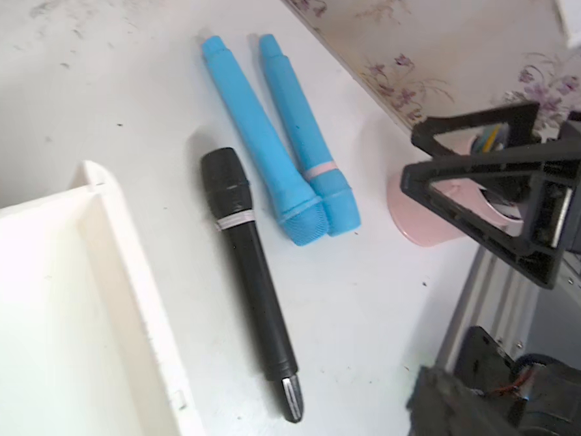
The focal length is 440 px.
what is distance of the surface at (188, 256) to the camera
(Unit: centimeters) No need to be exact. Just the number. 42
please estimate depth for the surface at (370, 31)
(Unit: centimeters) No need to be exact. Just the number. 63
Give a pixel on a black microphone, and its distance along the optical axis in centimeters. (252, 282), 43 centimeters
